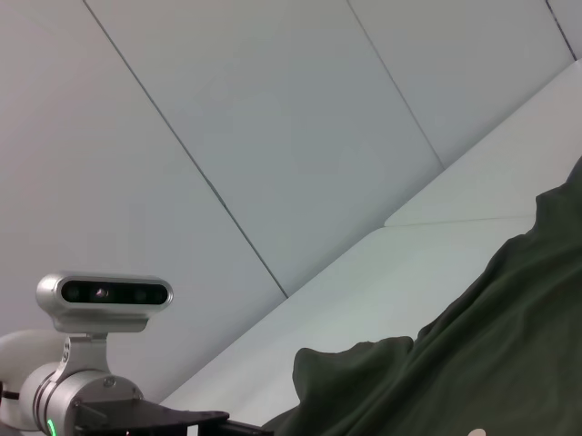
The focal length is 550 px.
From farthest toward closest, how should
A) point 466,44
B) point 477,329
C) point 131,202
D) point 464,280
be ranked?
point 466,44
point 131,202
point 464,280
point 477,329

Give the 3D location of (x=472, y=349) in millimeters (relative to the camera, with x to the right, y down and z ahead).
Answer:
(145, 106, 457)

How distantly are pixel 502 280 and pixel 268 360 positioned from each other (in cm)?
33.6

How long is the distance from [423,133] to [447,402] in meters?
0.709

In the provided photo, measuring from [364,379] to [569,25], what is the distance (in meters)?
0.952

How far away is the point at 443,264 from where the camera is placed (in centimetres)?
67.0

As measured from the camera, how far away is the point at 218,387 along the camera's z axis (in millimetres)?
762

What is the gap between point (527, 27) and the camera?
1.118m

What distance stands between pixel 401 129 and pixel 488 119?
200 millimetres

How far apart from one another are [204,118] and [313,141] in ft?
0.635

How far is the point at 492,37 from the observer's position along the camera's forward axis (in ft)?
3.581

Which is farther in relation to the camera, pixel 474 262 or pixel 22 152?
pixel 22 152

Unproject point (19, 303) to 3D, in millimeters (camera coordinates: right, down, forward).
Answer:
(-401, 120, 808)

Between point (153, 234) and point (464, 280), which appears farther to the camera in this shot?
point (153, 234)

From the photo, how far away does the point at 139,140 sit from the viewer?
0.864 metres

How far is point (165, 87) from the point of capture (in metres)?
0.876

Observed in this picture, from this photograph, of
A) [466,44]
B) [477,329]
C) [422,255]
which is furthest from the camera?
[466,44]

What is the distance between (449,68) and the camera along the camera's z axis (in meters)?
1.062

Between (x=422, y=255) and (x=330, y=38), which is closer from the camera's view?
(x=422, y=255)

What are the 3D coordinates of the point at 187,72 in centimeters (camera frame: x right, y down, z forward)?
(-17.4, -23.9, 88.8)

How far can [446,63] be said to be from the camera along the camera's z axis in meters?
1.058

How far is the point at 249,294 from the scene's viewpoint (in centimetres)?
92.2

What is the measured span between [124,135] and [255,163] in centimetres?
21.2
